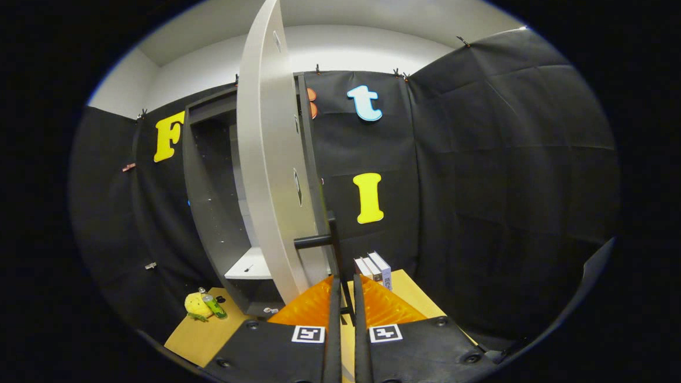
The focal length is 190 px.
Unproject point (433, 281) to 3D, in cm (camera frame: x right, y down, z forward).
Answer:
(66.3, 74.0, 112.3)

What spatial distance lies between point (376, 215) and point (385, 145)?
50.0 centimetres

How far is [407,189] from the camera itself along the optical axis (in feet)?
3.883

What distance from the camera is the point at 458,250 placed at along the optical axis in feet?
3.043

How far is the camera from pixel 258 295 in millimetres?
633

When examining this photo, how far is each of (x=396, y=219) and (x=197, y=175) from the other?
1.110 metres

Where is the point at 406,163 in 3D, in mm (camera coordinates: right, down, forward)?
(421, -207, 1171)

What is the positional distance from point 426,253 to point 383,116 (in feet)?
3.620

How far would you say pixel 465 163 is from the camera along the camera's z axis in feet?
2.754

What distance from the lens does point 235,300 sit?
48.0 cm

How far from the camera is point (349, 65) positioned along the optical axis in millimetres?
1074

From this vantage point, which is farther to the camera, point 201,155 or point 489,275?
point 489,275

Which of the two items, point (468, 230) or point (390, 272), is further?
point (468, 230)

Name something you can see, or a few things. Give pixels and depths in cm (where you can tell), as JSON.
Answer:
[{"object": "shoe cabinet", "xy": [214, 200], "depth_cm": 54.9}, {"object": "cabinet door", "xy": [269, 164]}, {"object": "door handle", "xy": [333, 252]}]

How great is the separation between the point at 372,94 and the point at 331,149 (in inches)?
20.55

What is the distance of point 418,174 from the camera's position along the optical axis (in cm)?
119.1

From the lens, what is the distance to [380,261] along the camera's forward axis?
721mm

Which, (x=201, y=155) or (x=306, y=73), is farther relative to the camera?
(x=306, y=73)
